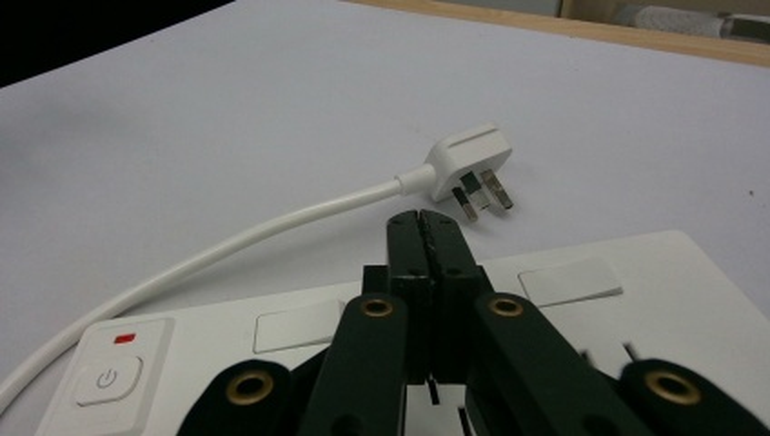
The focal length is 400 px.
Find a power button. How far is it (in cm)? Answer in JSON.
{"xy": [108, 378], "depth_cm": 11.8}
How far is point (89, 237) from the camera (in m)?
0.20
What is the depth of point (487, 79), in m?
0.28
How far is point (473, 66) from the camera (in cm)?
29.8
